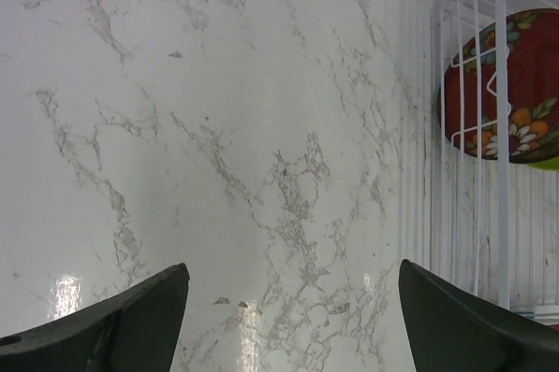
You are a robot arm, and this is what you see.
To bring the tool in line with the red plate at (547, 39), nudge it right.
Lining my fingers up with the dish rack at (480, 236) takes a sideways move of 0.25 metres right.
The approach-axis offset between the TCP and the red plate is 0.30 metres.
